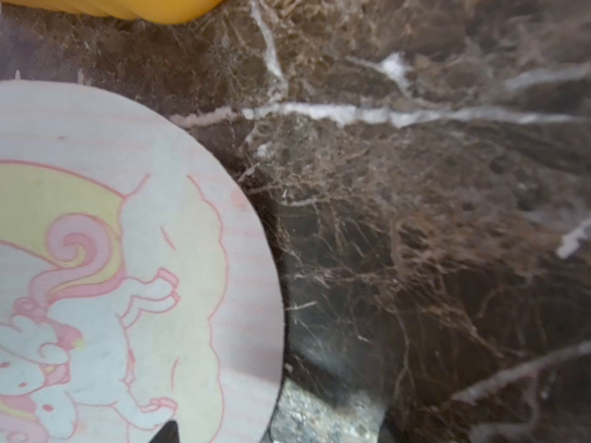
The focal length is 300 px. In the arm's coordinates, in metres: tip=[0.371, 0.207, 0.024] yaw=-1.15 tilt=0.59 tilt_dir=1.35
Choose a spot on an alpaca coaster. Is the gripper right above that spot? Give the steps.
Alpaca coaster: at (73, 262)
Spot straight below the gripper: (313, 378)
Gap right in the image ≈ -0.084 m
Gap up in the image ≈ 0.038 m
Image right, in the arm's axes = (cos(yaw), sin(yaw)) = (cos(-1.15), sin(-1.15)) = (0.408, -0.913)
Image up, in the arm's axes = (-sin(yaw), cos(yaw)) = (0.913, 0.408)
Move = gap right · image right + gap up · image up = -0.084 · (0.408, -0.913) + 0.038 · (0.913, 0.408) = (0.000, 0.092) m
Goal = tip + move = (0.371, 0.207) + (0.000, 0.092) = (0.371, 0.299) m
Length of the move = √(0.000² + 0.092²) = 0.092 m
Lined up (within 0.02 m)? 0.092 ≥ 0.02, so no
